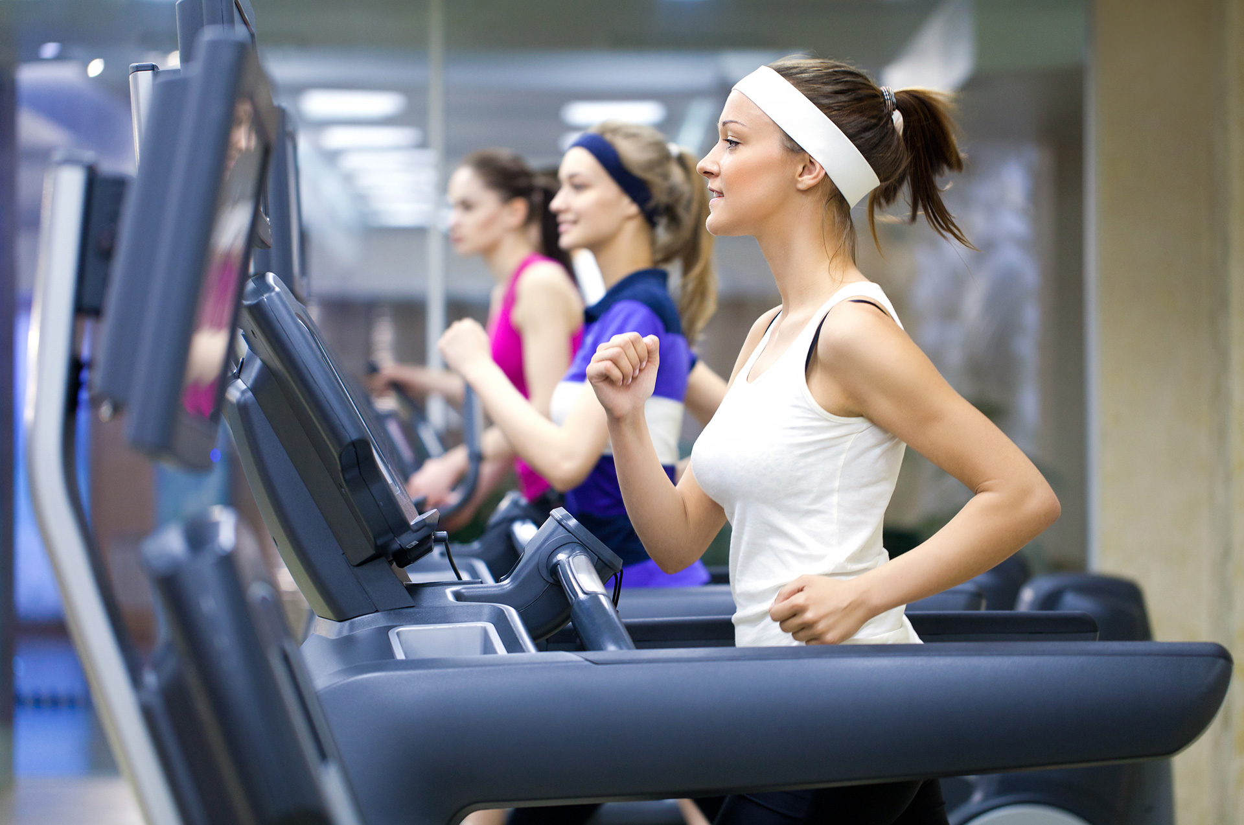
The breadth of the woman in white tank top at pixel column 821, row 377 is about 0.48 meters.
Depth-wise, of the woman running on treadmill at pixel column 630, row 256 and the dark gray plastic housing at pixel column 201, row 254, the nearer is the dark gray plastic housing.
In reality, the woman running on treadmill at pixel column 630, row 256 is 0.39 meters wide.
The actual length of the dark gray plastic housing at pixel column 201, row 254 is close to 0.38 meters.
